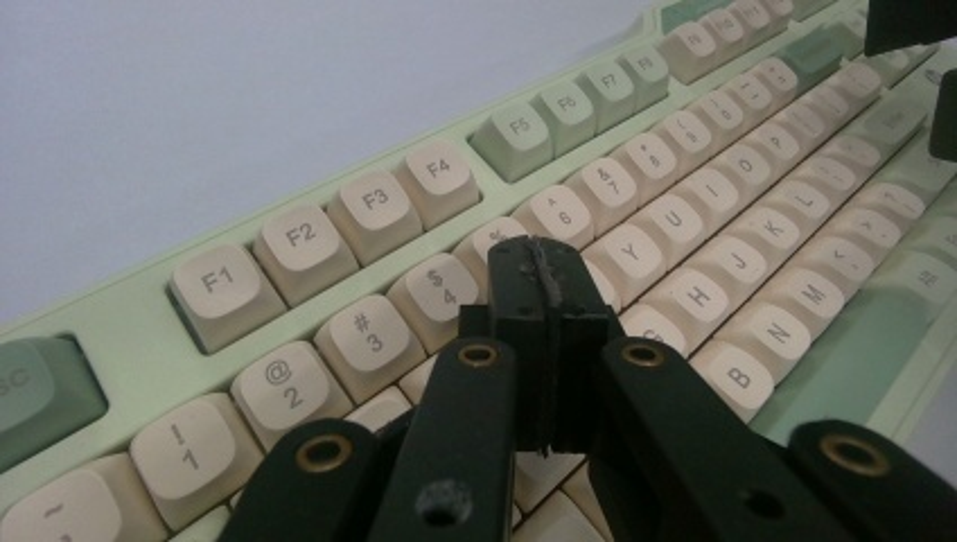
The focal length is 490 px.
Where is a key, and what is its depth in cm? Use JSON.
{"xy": [224, 292], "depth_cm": 9.9}
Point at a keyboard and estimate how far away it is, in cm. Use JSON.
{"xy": [716, 156], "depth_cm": 15.2}
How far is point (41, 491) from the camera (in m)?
0.08
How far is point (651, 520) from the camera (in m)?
0.06
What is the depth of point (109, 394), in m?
0.09
